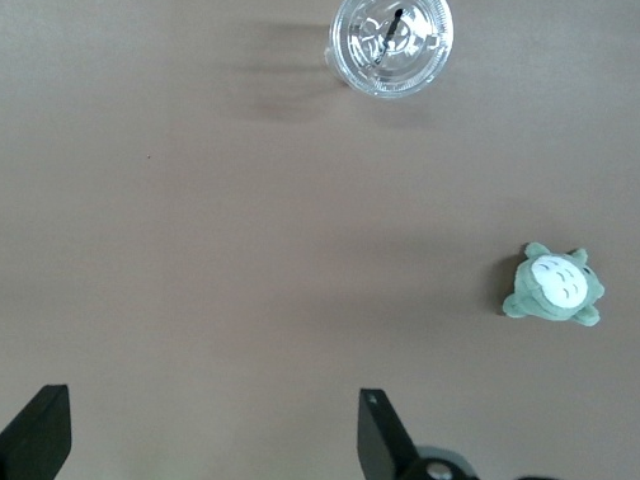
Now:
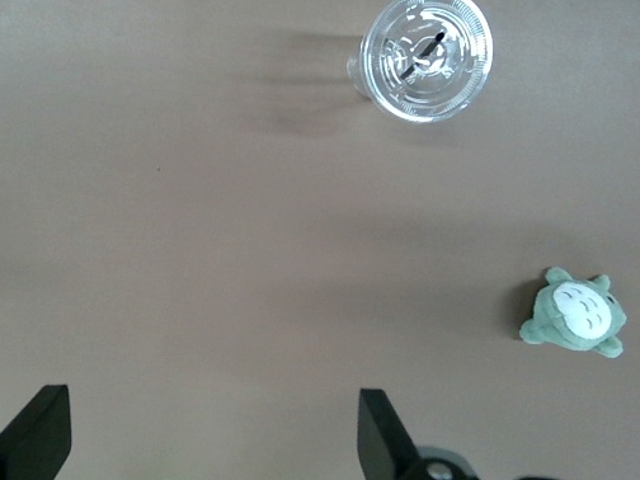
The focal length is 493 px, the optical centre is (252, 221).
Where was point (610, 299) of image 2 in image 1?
[586, 270]
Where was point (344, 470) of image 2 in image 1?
[338, 449]
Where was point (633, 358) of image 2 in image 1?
[612, 328]
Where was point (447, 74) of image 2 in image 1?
[412, 51]
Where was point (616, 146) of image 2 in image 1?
[585, 123]
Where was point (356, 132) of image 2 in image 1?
[335, 117]
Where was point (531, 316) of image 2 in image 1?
[512, 291]
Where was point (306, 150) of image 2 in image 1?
[289, 135]
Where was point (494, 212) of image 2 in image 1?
[472, 190]
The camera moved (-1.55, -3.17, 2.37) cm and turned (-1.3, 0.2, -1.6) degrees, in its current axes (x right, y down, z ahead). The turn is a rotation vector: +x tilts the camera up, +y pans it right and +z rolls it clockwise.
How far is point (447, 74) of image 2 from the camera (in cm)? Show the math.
Same point in image 1: (412, 51)
Lens distortion: small
Corrected for the turn = (412, 51) rotated by (1.3, -0.2, 1.6) degrees = (416, 43)
Parallax in x = 416 − 447 = -31 px
Pixels from centre = 416 − 252 = 164 px
Depth = (focal length × move right − pixels from centre × move ahead) / parallax = (493 × (-1.55) − 164 × 2.37) / (-31) = (-764.15 − 388.68) / (-31) = -1152.83 / (-31) = 37.2 cm
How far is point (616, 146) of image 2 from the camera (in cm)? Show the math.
Same point in image 1: (585, 123)
Lens distortion: small
Corrected for the turn = (585, 123) rotated by (1.3, -0.2, 1.6) degrees = (587, 121)
Parallax in x = 587 − 616 = -29 px
Pixels from centre = 587 − 252 = 335 px
Depth = (focal length × move right − pixels from centre × move ahead) / parallax = (493 × (-1.55) − 335 × 2.37) / (-29) = (-764.15 − 793.95) / (-29) = -1558.1 / (-29) = 53.7 cm
